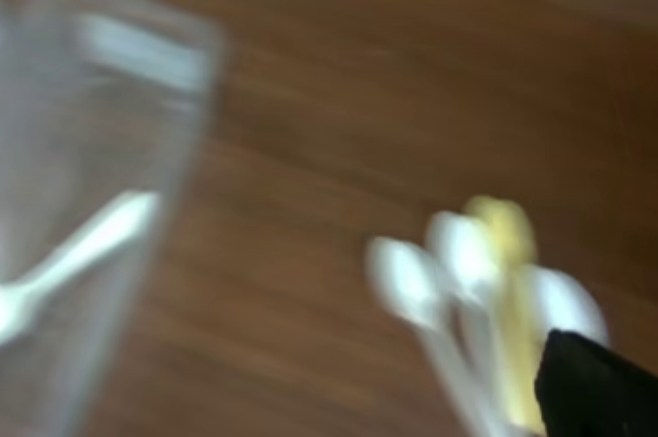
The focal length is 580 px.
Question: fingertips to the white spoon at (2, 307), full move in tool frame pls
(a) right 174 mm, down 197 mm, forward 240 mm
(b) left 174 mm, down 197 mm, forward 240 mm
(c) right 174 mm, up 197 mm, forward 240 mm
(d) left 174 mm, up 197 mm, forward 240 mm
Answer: b

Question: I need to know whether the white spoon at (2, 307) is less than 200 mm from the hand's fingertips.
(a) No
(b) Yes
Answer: a

